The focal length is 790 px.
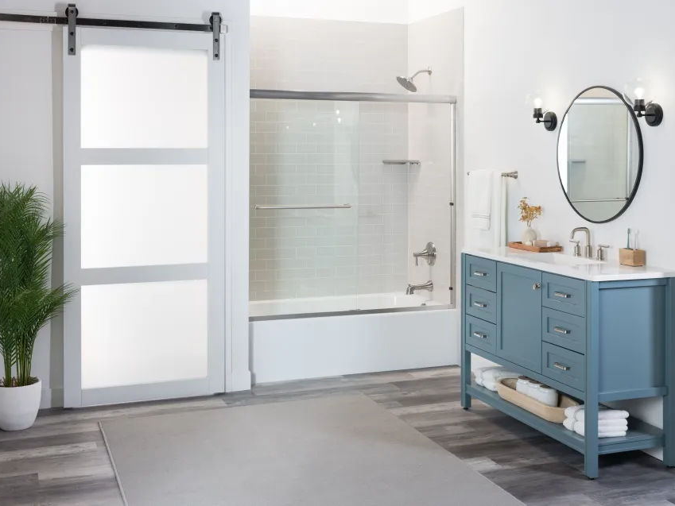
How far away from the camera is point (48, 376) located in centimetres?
432

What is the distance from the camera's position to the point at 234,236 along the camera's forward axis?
4.57m

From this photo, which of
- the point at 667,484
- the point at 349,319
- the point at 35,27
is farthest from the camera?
the point at 349,319

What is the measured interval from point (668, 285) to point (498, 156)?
1612 millimetres

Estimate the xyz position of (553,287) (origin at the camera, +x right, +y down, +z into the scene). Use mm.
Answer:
(944, 149, 3445)

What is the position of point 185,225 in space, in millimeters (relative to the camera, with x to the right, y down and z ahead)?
(-864, -158, 4504)

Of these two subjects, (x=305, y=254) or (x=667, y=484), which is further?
(x=305, y=254)

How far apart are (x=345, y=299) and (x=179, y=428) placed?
58.4 inches

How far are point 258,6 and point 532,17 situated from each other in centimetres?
221

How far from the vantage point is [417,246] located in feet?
17.1

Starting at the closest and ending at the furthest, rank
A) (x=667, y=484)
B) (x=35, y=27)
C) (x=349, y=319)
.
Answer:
(x=667, y=484)
(x=35, y=27)
(x=349, y=319)

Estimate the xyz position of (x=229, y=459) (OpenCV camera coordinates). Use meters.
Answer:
(-0.47, 0.90, 3.45)

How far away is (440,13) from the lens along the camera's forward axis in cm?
541

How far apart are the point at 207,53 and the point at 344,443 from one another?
7.52ft

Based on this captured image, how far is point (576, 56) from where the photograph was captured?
3.93 meters

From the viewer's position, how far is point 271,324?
15.6ft

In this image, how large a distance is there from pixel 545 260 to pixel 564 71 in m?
0.97

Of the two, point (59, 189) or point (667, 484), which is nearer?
point (667, 484)

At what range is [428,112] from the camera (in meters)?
5.22

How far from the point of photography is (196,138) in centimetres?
449

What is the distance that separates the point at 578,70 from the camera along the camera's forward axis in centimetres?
391

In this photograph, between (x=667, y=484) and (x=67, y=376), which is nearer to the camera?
(x=667, y=484)

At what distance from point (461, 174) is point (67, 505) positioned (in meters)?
3.18
